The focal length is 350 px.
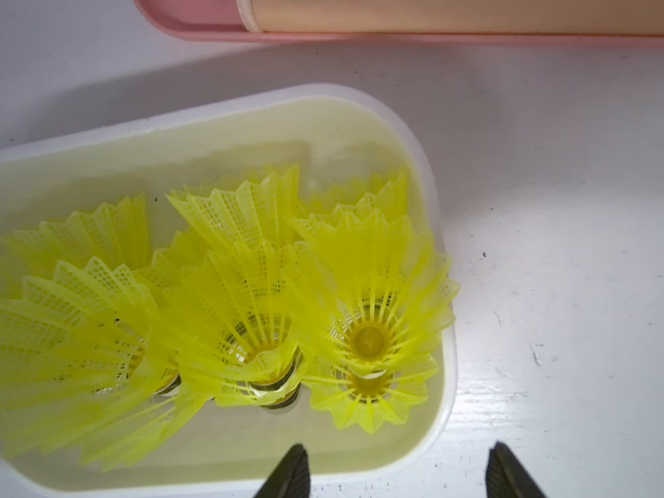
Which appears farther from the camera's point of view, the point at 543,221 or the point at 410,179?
the point at 543,221

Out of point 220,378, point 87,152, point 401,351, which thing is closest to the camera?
point 401,351

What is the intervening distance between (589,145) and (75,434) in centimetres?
29.5

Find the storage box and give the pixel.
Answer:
[327, 92]

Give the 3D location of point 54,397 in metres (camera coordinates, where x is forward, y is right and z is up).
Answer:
(0.192, -0.132, -0.068)

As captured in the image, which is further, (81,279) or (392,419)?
(81,279)

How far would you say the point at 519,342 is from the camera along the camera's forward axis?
187mm

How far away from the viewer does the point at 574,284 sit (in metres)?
0.18

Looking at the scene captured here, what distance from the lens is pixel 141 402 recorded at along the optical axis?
0.605ft

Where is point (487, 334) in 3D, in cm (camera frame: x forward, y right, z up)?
(19.1, 9.3, -4.8)

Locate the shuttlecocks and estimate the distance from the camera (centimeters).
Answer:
[364, 333], 14.6 centimeters

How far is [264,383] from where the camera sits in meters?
0.17

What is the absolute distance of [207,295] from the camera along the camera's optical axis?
16.9 cm

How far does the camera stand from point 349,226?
14.7cm

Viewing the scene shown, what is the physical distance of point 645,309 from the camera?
6.56 inches

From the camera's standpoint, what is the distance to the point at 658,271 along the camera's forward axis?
164 millimetres

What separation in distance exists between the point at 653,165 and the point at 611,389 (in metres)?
0.12

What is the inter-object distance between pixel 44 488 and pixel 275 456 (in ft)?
0.38

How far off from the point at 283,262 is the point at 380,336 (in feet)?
0.19
